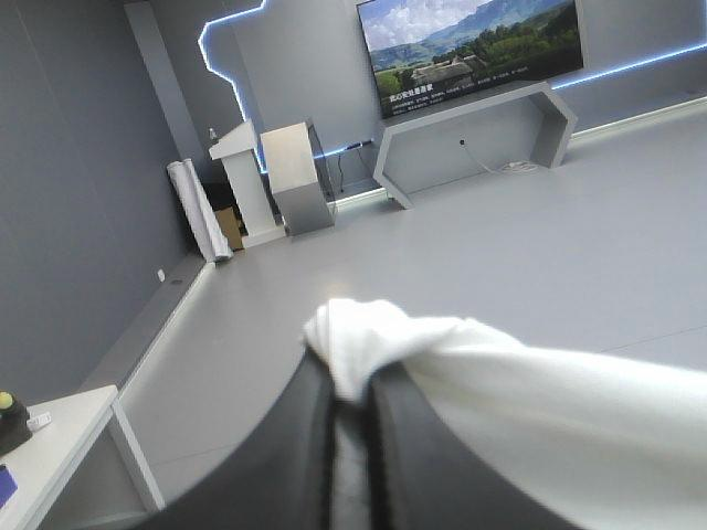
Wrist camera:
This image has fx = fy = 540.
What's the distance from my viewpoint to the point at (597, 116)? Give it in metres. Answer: 5.7 m
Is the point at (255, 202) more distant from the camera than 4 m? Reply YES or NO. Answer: YES
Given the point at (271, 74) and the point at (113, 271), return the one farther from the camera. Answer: the point at (271, 74)
